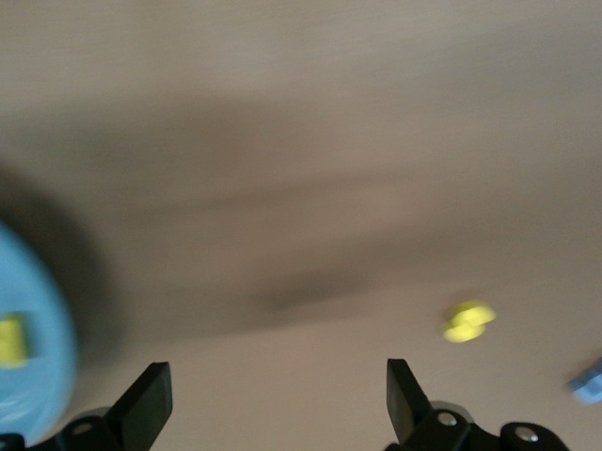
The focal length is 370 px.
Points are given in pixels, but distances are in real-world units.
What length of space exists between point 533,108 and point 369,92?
0.085 meters

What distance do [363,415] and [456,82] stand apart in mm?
221

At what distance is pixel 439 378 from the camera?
248mm

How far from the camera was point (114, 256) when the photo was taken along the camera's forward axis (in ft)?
0.636

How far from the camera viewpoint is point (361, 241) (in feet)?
0.665

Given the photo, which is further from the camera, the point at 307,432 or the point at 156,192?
the point at 307,432

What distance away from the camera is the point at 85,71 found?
0.159m

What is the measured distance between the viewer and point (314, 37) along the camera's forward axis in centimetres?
16.1

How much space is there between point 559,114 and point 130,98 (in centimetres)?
21.0

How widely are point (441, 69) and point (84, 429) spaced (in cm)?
19.5

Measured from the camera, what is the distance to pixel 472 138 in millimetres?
185

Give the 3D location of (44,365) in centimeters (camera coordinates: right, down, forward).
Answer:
(-14.9, 7.9, 20.8)

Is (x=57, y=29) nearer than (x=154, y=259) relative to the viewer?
Yes

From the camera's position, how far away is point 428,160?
0.615 ft

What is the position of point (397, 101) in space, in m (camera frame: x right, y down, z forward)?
(0.045, -0.062, 0.175)

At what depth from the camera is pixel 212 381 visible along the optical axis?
23.3 centimetres

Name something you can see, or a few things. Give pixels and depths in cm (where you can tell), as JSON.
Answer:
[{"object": "blue plate", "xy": [33, 365], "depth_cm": 20.9}, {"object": "blurred yellow letter", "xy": [10, 340]}]

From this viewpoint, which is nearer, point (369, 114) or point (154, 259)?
point (369, 114)
